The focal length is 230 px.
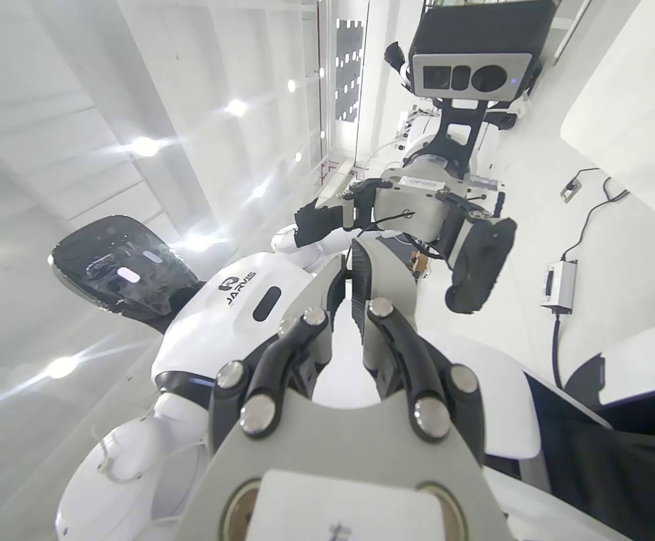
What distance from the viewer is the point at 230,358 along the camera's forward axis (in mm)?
336

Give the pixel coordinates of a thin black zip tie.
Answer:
(389, 220)

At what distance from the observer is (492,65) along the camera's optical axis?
4.87 inches

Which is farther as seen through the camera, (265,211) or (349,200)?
(265,211)

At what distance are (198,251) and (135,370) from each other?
221.9cm

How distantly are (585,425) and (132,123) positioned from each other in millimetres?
5381

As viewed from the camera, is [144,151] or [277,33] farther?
[277,33]

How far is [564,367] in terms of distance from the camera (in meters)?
1.095

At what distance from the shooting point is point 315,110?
263.11 inches

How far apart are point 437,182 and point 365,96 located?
7732mm

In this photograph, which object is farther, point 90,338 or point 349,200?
point 90,338

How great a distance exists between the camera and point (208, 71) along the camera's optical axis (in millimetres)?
4043

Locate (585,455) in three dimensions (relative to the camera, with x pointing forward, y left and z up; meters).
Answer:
(0.486, -0.511, -0.436)

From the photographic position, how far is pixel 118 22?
121.61 inches

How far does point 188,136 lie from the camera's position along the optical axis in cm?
399.5

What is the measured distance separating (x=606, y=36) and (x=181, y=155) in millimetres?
5365

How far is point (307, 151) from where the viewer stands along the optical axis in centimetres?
678.9

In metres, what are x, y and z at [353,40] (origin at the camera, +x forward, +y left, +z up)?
(5.942, -0.169, 5.524)
